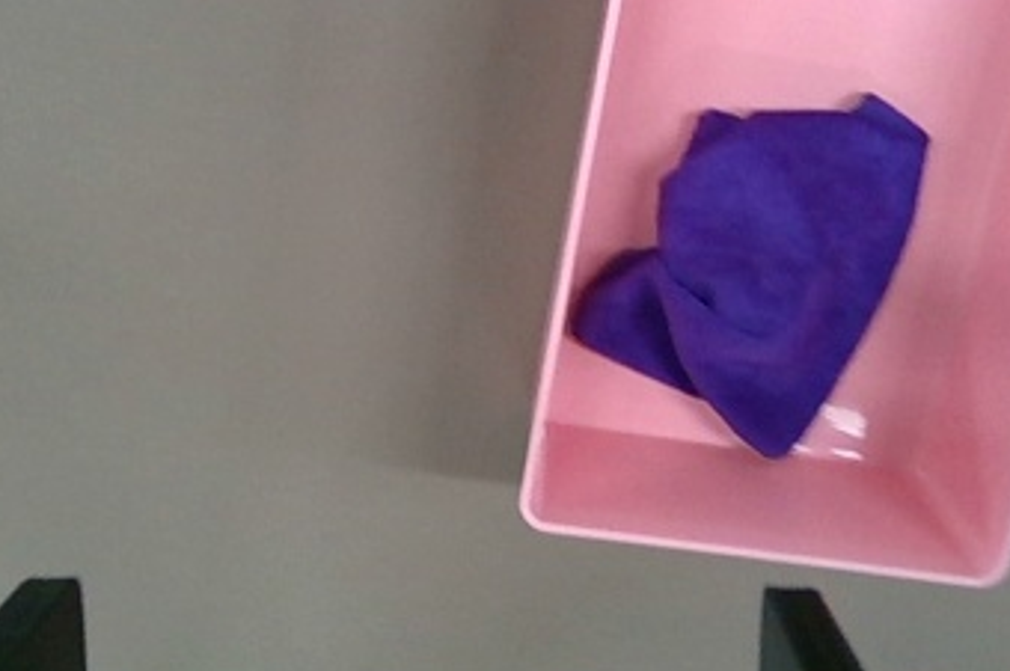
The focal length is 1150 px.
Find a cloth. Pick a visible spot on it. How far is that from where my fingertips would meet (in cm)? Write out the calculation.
Where the fingertips would meet: pixel (433, 610), depth ≈ 16.4 cm
Cloth: pixel (788, 209), depth ≈ 56.7 cm
Forward = object depth - fingertip depth = 56.7 - 16.4 = 40.3 cm
Right of the fingertips ≈ 14.8 cm
Down from the fingertips ≈ -5.1 cm
Distance = √(forward² + right² + down²) = √(40.3² + 14.8² + (-5.1)²) = 43.2 cm
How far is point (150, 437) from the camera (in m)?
0.629
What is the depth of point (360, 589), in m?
0.655
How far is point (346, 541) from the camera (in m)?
0.647
